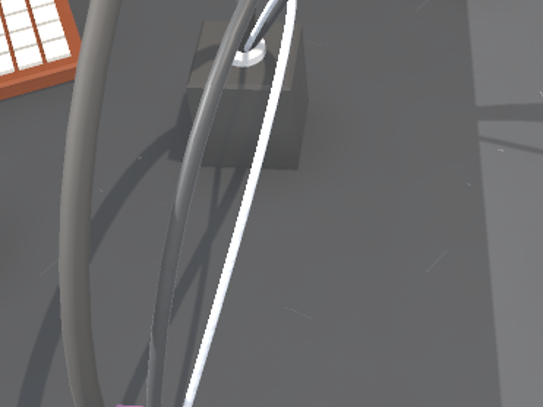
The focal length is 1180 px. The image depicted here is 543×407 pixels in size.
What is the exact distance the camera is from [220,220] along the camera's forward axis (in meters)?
0.693

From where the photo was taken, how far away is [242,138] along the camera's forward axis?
699 mm

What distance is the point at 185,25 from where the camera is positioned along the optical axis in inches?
31.92

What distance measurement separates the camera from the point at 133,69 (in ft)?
2.578

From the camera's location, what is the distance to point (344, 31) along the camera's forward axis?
2.601 ft

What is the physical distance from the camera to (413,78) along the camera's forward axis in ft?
2.486

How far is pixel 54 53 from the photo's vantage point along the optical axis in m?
0.777
